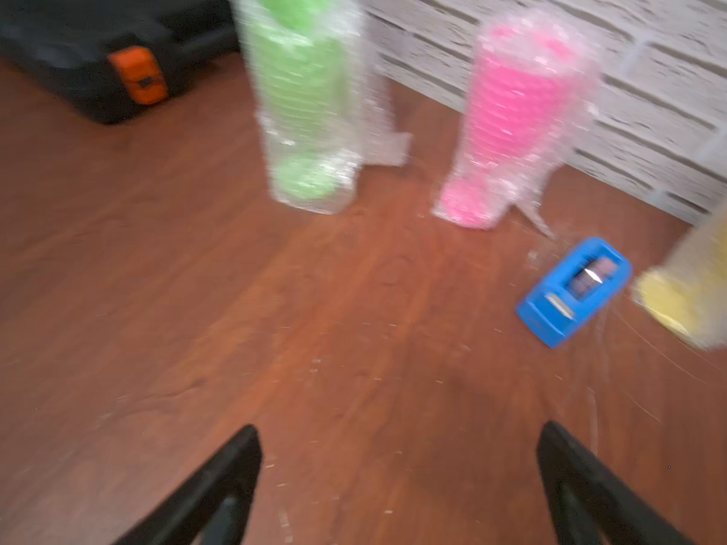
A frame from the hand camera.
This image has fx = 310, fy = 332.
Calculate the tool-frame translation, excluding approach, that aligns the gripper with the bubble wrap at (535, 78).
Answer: right: 9.8 cm and up: 10.4 cm
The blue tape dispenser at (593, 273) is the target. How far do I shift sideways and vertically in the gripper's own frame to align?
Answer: right: 18.1 cm and down: 4.7 cm
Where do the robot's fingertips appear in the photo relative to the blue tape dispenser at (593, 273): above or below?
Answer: below
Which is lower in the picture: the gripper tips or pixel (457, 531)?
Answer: pixel (457, 531)
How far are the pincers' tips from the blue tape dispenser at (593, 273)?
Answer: 27.2 cm
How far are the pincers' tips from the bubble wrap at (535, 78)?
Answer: 24.7 cm
